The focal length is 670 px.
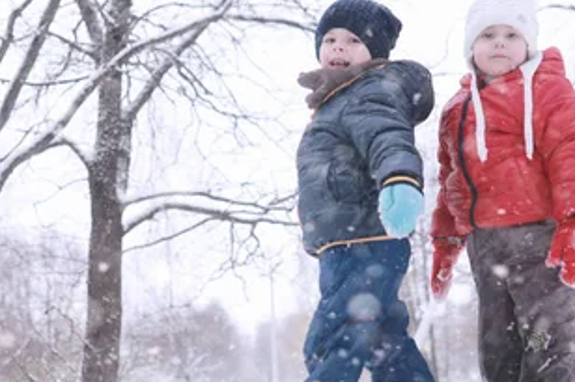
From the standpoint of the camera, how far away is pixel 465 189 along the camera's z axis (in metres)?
2.73

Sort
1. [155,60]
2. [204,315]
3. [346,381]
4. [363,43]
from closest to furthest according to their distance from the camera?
1. [346,381]
2. [363,43]
3. [155,60]
4. [204,315]

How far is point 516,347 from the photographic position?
267 cm

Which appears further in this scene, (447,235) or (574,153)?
(447,235)

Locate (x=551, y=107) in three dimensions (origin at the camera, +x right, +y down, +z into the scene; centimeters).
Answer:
(96, -31, 256)

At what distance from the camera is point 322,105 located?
8.60 ft

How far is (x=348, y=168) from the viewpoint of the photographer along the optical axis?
2424 mm

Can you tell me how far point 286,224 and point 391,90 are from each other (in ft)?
13.3

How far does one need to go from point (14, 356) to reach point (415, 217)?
150 inches

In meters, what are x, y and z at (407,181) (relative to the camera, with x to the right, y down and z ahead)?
(0.37, -0.03, 2.14)

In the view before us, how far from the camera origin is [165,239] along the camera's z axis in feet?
22.2

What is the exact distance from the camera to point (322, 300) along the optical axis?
2.44 m

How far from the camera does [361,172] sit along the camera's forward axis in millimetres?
2437

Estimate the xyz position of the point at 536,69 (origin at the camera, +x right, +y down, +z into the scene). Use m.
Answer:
(0.95, -0.47, 2.68)

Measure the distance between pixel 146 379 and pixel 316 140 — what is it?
24832 mm

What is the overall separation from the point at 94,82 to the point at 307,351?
3.31 metres

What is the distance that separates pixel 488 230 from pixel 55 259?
19.7ft

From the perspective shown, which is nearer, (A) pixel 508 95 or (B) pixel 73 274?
(A) pixel 508 95

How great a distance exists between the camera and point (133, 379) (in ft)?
73.8

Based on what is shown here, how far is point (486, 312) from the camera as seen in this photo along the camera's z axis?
8.80 feet

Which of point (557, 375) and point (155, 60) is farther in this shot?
point (155, 60)

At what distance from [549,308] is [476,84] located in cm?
91

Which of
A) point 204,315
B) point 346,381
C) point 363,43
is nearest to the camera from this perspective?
point 346,381
